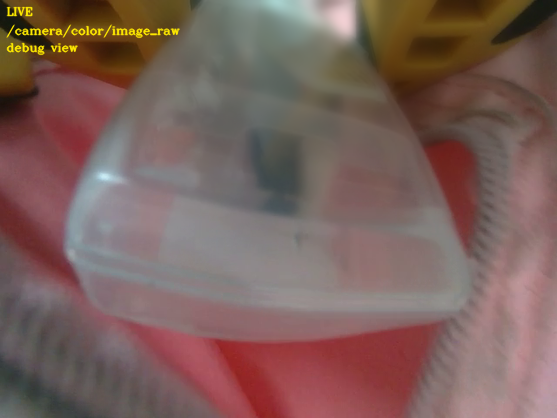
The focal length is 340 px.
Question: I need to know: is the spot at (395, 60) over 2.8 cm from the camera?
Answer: Yes.

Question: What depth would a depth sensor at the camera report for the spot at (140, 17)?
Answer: 5.5 cm.

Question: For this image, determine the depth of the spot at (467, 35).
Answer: 6.1 cm.

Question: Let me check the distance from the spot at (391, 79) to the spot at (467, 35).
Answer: 1.7 cm.

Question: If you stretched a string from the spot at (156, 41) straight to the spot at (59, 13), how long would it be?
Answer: 1.5 cm.

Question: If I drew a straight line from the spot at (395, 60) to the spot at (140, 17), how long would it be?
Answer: 4.9 cm.

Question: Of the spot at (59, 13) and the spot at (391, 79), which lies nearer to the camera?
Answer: The spot at (59, 13).

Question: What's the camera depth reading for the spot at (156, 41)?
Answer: 6.0 cm.

